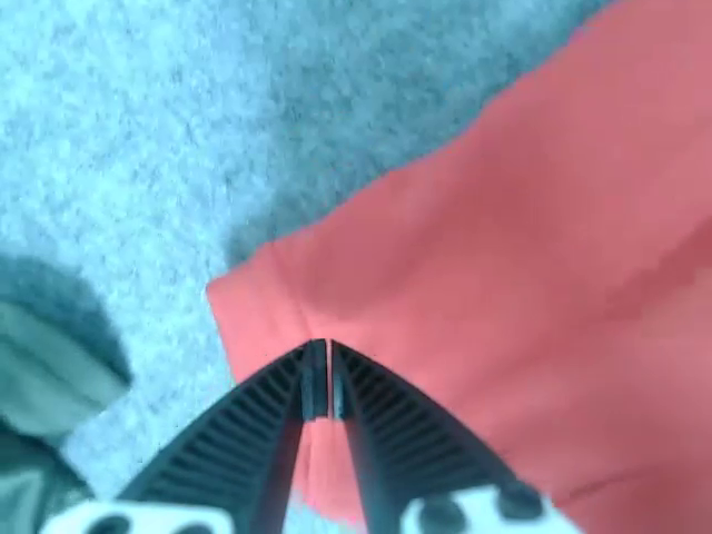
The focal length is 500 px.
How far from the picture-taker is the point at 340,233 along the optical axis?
154 millimetres

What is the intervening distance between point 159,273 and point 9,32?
0.089 meters

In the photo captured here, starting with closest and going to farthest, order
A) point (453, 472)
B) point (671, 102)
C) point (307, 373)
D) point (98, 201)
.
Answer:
point (453, 472), point (307, 373), point (671, 102), point (98, 201)

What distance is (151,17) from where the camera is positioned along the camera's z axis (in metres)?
0.154

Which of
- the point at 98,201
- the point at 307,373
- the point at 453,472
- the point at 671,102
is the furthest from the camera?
the point at 98,201

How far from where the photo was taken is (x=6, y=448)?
0.516ft

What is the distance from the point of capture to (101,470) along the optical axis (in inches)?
7.50

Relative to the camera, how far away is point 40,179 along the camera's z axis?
16.8 centimetres

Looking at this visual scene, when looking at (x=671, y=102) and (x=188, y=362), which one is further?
(x=188, y=362)

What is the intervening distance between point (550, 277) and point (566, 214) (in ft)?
0.064

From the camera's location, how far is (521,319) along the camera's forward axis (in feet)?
0.513

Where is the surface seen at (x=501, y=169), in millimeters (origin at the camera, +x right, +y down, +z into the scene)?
(43, -29, 147)

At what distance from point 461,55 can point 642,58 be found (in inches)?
2.05

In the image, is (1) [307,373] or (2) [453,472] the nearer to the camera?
(2) [453,472]

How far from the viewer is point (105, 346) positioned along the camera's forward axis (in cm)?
18.0

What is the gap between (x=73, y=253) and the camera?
173mm

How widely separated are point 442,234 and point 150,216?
0.096 meters

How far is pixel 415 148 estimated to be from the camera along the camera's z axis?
156 millimetres

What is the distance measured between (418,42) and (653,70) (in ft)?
0.224

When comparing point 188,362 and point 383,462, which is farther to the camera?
point 188,362

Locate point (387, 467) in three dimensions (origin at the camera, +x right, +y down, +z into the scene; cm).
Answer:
(0.6, 3.5, 8.8)

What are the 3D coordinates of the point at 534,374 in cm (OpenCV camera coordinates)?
(5.7, 3.3, 15.9)

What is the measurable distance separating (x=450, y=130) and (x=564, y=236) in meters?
0.047
